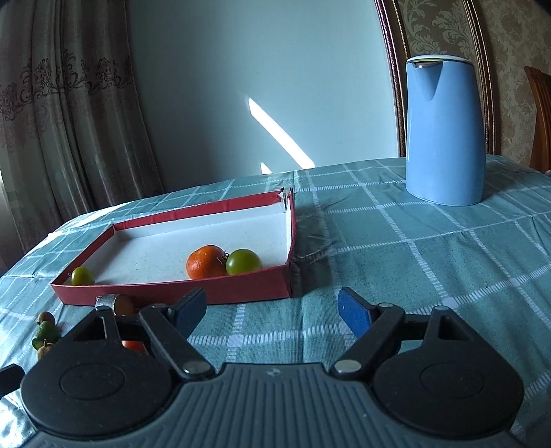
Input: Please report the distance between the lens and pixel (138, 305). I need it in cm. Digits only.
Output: 22.9
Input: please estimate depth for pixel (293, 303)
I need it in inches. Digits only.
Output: 8.5
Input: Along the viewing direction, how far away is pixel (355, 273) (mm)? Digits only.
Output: 235
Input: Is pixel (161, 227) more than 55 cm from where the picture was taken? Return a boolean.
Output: false
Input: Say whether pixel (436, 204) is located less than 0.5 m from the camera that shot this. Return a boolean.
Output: true
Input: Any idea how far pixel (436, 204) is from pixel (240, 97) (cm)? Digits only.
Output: 94.4
